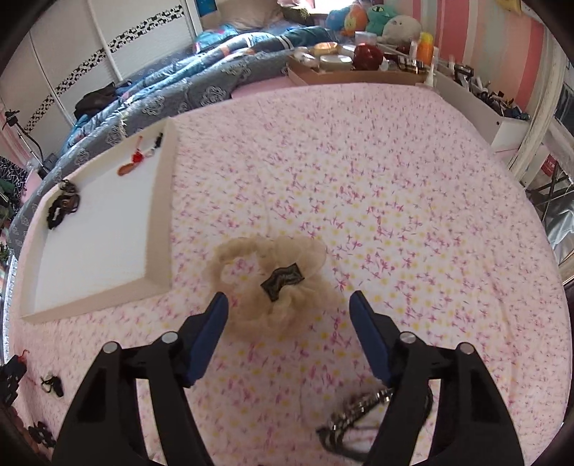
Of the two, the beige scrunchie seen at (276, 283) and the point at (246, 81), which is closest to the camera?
The beige scrunchie seen at (276, 283)
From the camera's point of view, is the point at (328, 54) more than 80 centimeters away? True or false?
False
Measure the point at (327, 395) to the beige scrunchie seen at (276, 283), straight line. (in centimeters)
8.1 centimeters
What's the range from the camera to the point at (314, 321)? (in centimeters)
13.6 centimeters
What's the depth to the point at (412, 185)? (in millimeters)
182 millimeters
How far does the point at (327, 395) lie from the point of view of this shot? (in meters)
0.110 meters
